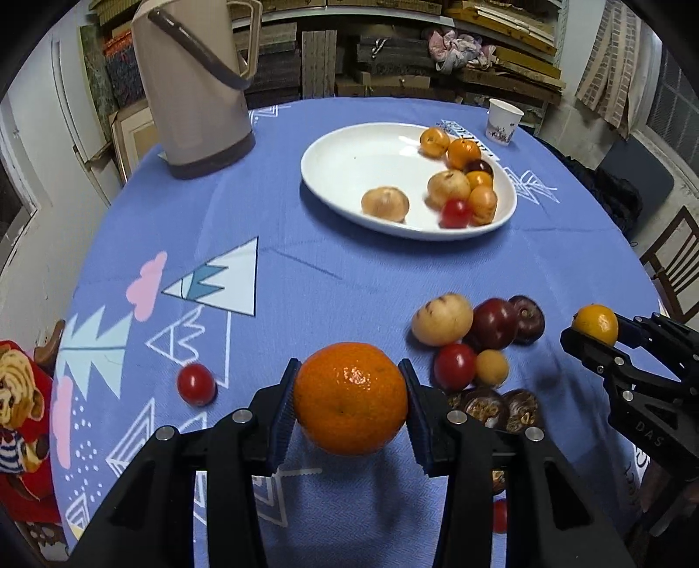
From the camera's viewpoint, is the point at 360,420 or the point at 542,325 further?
the point at 542,325

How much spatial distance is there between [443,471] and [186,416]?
7.39 inches

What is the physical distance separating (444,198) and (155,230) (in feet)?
1.150

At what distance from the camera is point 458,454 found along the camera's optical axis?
0.061 m

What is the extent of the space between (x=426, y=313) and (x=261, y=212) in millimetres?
214

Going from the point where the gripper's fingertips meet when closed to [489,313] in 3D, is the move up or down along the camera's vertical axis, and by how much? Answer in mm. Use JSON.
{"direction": "up", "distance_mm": 23}

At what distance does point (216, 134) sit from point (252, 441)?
0.404m

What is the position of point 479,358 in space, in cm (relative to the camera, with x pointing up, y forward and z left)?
(-4.3, 17.4, -9.2)

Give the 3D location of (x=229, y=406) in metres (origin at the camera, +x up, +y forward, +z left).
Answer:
(-0.080, 0.171, 0.089)

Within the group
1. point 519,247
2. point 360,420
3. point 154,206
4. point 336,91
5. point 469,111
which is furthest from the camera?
point 336,91

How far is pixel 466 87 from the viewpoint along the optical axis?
958 mm

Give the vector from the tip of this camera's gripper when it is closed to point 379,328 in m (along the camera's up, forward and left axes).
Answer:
(0.011, 0.076, -0.022)

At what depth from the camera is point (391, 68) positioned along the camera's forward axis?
94.1 centimetres

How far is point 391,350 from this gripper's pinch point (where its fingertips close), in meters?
0.074

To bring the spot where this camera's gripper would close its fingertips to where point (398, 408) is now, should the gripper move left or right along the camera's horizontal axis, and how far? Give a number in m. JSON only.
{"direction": "right", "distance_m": 0.018}

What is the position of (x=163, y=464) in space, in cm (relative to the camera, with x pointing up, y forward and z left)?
(-4.6, 4.9, 5.1)

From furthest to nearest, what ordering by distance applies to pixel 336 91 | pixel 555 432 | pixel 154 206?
pixel 336 91 → pixel 154 206 → pixel 555 432

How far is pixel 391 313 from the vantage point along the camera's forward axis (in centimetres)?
21.4

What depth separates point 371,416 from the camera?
8.5cm

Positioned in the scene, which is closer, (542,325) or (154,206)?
(542,325)

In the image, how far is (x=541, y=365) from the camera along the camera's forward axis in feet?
0.608

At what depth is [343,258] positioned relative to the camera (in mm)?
244

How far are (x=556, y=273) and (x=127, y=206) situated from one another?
0.611 metres

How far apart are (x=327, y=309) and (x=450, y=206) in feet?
0.497

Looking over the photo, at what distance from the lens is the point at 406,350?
0.646ft

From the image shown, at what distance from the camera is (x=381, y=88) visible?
1.028m

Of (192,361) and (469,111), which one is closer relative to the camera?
(192,361)
